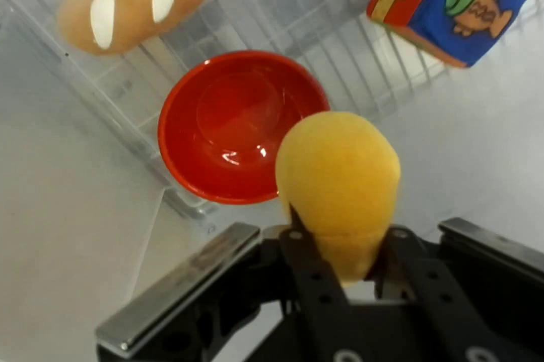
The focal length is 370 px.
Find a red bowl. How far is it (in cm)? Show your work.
Pixel: (241, 125)
Opposite edges: (193, 194), (277, 54)
Span in the image = √((277 - 193)² + (194 - 54)²) = 163 px
Actual span ≈ 15.2 cm
Distance = focal length × actual span / span in the image = 370 × 15.2 / 163 = 34.5 cm
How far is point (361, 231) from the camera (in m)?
0.136
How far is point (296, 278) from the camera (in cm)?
10.0
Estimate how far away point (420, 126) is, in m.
0.424
